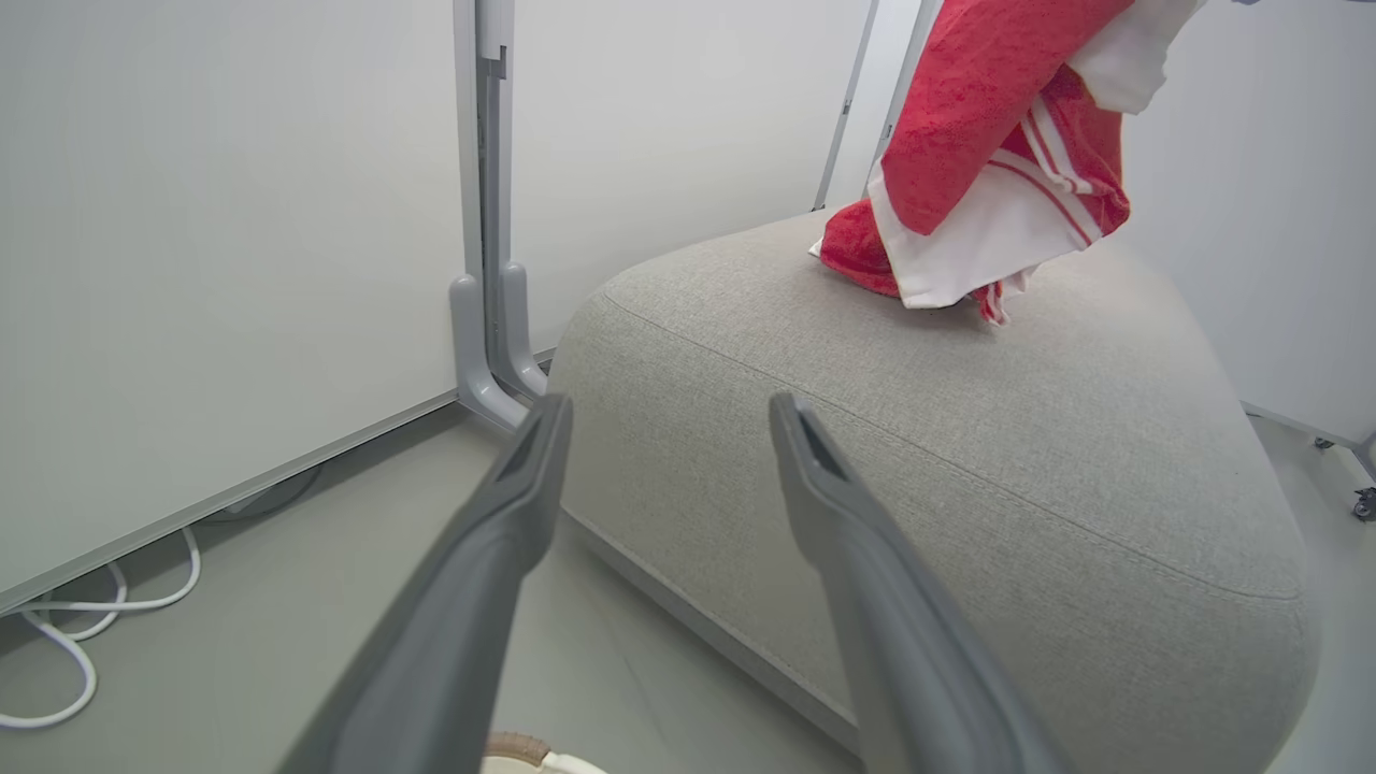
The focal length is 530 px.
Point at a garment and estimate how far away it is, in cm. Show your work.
Position in the image: (995, 175)
Edge pixels: (912, 80), (1124, 192)
Span in the image = sqrt((1124 - 912)^2 + (192 - 80)^2) = 240 px
Actual span ≈ 15.3 cm
Distance from the camera = focal length * actual span / span in the image = 530 * 15.3 / 240 = 33.8 cm
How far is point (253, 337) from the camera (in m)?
0.49
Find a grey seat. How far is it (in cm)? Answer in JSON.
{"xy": [1048, 442], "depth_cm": 31.3}
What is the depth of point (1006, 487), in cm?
29.8
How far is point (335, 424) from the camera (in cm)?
59.7
